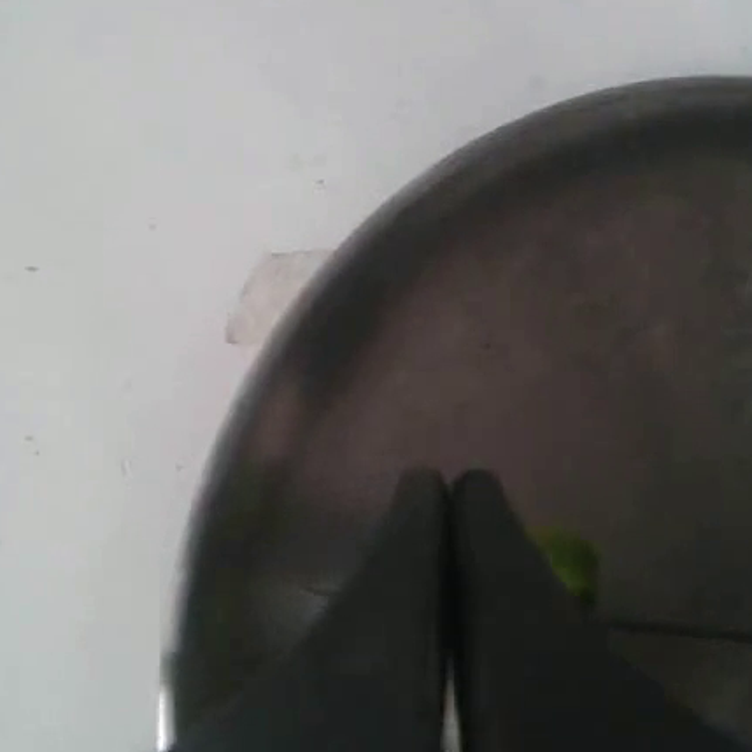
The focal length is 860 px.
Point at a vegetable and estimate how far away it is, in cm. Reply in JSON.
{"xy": [575, 565], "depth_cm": 18.8}
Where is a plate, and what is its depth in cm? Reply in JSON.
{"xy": [616, 328], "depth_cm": 20.8}
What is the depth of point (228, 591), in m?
0.18
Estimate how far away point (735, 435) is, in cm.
20.6
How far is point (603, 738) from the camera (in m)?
0.06
